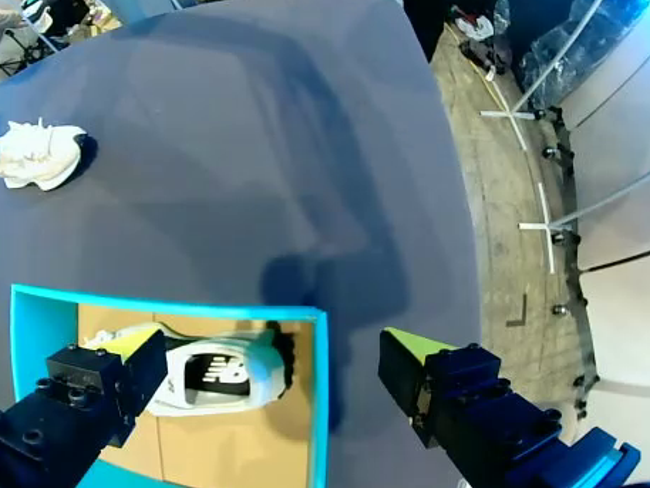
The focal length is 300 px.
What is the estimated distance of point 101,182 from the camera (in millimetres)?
387

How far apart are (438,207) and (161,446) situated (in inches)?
20.81

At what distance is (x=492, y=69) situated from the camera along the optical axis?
141.2 centimetres

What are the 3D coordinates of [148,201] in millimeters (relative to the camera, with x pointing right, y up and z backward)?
(-259, 61, -387)

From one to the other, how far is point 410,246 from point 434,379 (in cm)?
33.3

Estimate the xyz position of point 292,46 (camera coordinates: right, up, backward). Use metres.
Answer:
(-0.047, 0.358, -0.460)

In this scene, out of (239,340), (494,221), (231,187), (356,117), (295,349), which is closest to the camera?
(239,340)

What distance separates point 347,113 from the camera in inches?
17.12

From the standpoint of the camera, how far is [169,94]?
427mm

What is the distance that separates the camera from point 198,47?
45.2cm

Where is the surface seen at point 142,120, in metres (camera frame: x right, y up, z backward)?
(-0.307, 0.211, -0.414)

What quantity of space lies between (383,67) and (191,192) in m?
0.389

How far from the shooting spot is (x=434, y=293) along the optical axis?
388 millimetres

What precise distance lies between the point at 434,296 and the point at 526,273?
1193 mm

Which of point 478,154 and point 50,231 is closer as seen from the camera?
point 50,231

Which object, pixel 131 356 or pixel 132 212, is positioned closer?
pixel 131 356

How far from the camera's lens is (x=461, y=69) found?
145.5 cm

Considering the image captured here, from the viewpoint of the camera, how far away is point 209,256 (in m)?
0.378

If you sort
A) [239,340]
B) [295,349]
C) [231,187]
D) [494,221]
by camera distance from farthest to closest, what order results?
1. [494,221]
2. [231,187]
3. [295,349]
4. [239,340]

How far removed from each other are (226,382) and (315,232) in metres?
0.217

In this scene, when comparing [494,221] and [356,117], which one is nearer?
[356,117]

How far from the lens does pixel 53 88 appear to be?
423 millimetres

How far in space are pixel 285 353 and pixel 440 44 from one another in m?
1.942
